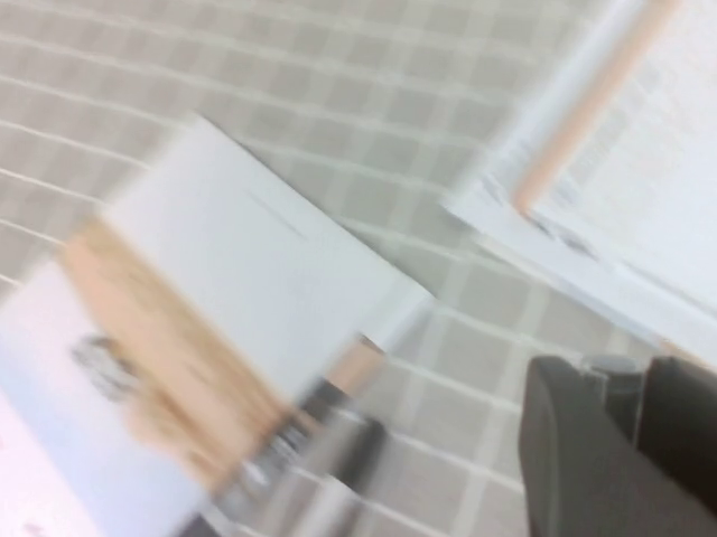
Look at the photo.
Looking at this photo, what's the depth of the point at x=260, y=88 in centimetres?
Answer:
Approximately 53cm.
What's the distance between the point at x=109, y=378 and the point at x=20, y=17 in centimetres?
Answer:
I'd say 40cm.
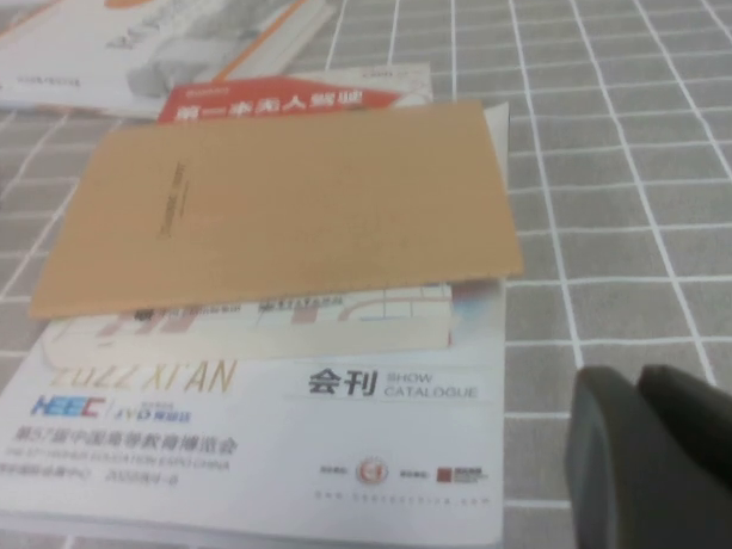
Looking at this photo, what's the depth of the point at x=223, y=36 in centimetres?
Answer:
Approximately 54cm.
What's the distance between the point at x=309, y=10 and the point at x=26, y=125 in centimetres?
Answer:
I'd say 23cm.
